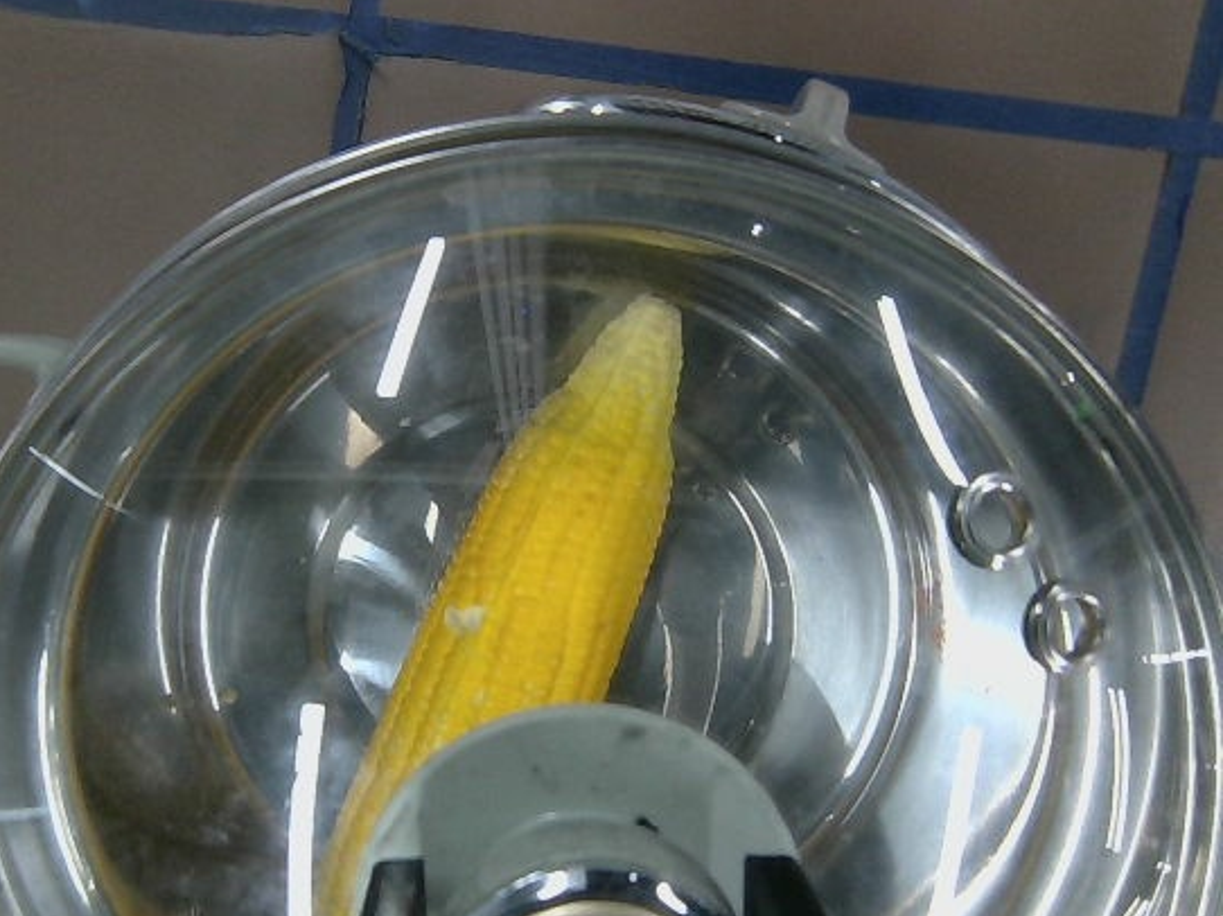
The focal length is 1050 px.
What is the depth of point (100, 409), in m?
0.194
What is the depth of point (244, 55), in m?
0.297
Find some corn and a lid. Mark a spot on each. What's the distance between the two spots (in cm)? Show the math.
Corn: at (529, 621), depth ≈ 23.8 cm
Lid: at (930, 599), depth ≈ 25.6 cm
Offset across the image ≈ 9.8 cm
Depth offset = 25.6 − 23.8 = 1.8 cm
Distance = √(offset across the image² + depth offset²) = √(9.8² + 1.8²) = 10.0 cm
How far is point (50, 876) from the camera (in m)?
0.213
